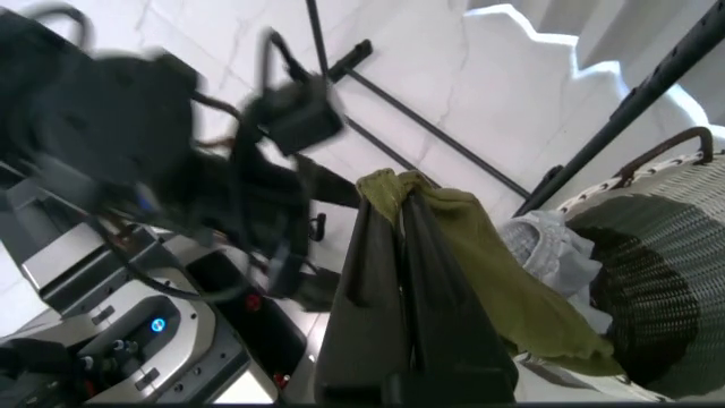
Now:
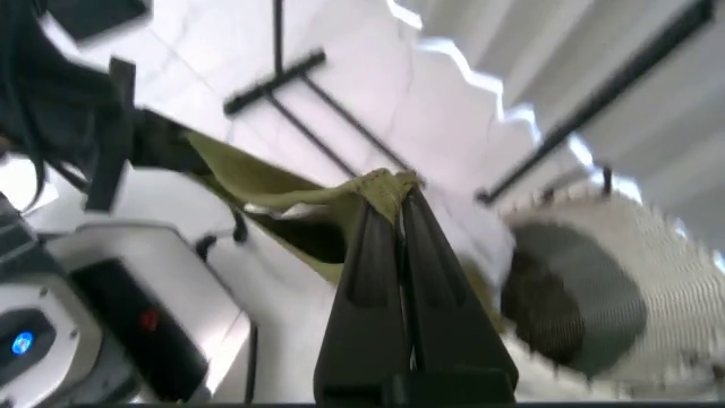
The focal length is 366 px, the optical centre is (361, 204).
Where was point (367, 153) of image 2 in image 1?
[423, 142]
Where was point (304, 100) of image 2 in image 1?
[354, 96]
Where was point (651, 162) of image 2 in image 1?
out of view
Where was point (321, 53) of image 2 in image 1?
[367, 44]
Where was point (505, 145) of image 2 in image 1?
[584, 109]
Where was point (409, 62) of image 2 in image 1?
[462, 34]
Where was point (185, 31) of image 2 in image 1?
[237, 47]
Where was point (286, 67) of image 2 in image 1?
[332, 66]
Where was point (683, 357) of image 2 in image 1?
out of view
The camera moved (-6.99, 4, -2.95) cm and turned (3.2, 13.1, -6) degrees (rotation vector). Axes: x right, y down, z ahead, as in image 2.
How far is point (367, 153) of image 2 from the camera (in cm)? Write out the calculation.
Match in image 1: (423, 142)
Lens distortion: small
Without the rotation = (423, 142) rotated by (-3.2, -13.1, 6) degrees = (344, 166)
Parallax in x = 344 - 367 = -23 px
Pixels from centre = 344 - 361 = -17 px
Depth = (focal length · move right - pixels from centre · move ahead) / parallax = (366 · (-6.99) - (-17) · (-2.95)) / (-23) = (-2558.34 - 50.15) / (-23) = -2608.49 / (-23) = 113.4 cm
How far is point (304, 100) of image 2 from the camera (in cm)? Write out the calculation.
Match in image 1: (354, 96)
Lens distortion: small
Without the rotation = (354, 96) rotated by (-3.2, -13.1, 6) degrees = (280, 111)
Parallax in x = 280 - 304 = -24 px
Pixels from centre = 280 - 361 = -81 px
Depth = (focal length · move right - pixels from centre · move ahead) / parallax = (366 · (-6.99) - (-81) · (-2.95)) / (-24) = (-2558.34 - 238.95) / (-24) = -2797.29 / (-24) = 116.6 cm
